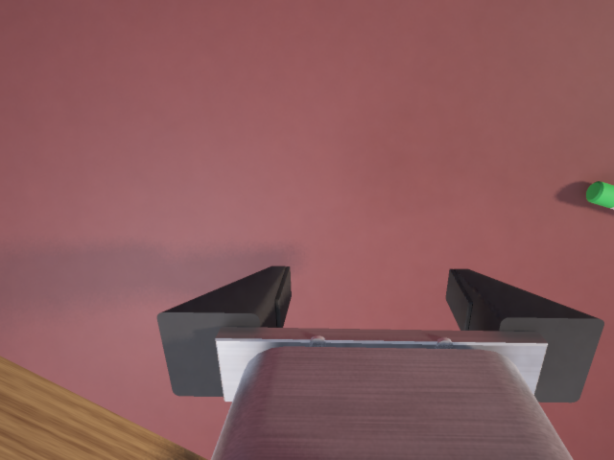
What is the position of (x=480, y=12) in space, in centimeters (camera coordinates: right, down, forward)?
(7.5, -9.4, 14.8)

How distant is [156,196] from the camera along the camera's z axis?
0.206 metres

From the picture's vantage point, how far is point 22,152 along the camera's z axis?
0.683 feet

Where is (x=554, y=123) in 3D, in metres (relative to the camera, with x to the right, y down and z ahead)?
(0.117, -0.051, 0.158)

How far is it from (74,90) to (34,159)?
4.8 cm

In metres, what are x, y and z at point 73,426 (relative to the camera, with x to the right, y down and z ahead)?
(-0.343, 0.294, 0.574)

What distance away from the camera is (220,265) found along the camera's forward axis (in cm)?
21.6

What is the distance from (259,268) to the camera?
0.699 feet

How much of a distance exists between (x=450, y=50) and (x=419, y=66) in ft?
0.048

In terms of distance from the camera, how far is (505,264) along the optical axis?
7.40 inches

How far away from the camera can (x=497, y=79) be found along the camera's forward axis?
15.6cm

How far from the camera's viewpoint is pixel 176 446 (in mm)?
623

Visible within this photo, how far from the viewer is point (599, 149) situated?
15.9 cm

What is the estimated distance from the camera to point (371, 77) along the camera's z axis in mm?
164

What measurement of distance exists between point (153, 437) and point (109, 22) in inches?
25.19

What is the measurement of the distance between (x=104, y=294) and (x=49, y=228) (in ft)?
0.160

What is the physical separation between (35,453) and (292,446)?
0.643 metres
